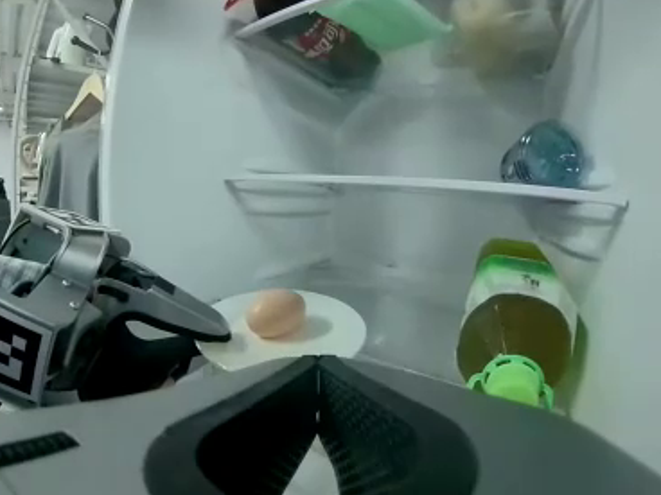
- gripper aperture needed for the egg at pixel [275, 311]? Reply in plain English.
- 4.9 cm wide.
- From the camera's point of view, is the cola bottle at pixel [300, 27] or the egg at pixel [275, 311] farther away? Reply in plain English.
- It would be the cola bottle.
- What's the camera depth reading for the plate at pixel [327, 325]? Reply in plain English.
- Depth: 23.7 cm.
